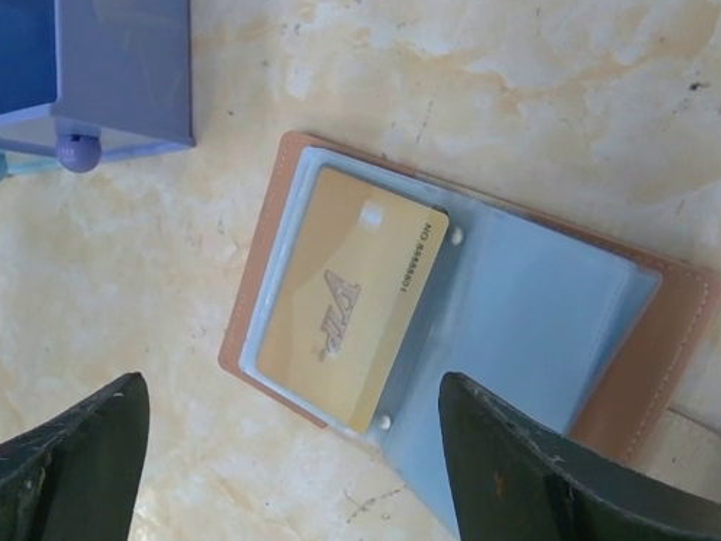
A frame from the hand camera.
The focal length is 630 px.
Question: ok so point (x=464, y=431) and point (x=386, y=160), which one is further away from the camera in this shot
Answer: point (x=386, y=160)

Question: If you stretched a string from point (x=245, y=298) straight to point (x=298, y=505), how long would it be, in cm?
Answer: 9.0

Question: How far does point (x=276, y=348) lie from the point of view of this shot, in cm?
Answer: 24.7

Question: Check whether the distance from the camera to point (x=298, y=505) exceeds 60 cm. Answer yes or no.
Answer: No.

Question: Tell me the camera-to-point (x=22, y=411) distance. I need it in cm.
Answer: 35.5

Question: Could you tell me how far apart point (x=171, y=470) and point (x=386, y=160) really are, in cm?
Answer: 18.0

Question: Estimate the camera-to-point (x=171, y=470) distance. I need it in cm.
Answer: 29.3

